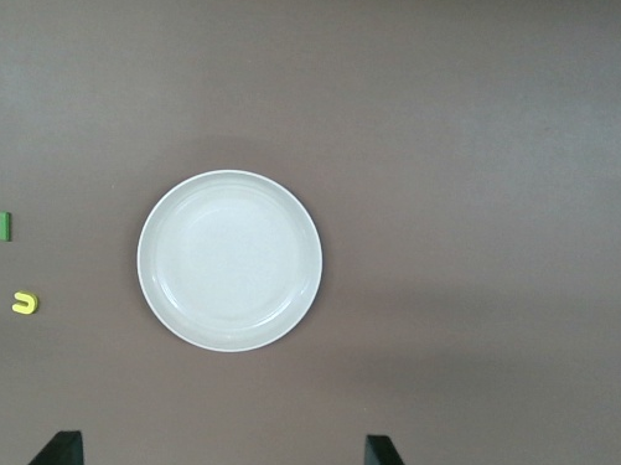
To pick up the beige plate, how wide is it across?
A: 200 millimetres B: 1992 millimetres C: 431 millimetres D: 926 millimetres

A

